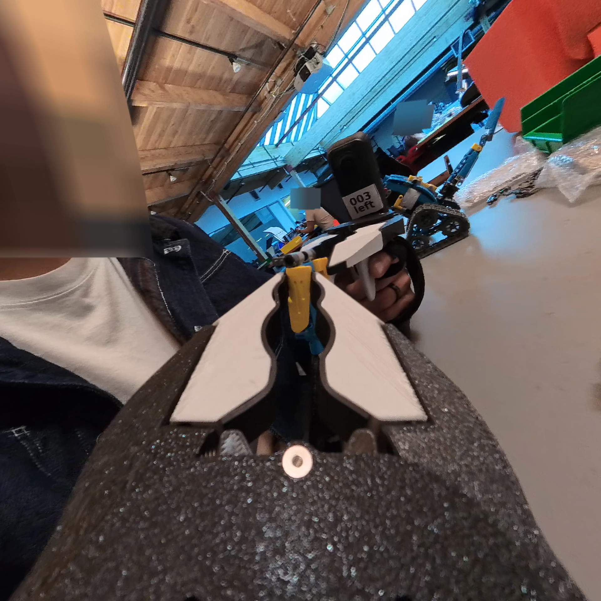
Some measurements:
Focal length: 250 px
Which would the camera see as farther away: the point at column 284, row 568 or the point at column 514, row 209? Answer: The point at column 514, row 209
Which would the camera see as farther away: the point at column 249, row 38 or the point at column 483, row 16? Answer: The point at column 483, row 16
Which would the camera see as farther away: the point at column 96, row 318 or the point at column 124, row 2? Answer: The point at column 124, row 2
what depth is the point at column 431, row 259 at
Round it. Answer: 0.46 meters
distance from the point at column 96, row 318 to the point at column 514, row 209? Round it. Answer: 0.61 meters
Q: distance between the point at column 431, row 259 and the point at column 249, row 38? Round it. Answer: 4.90 meters
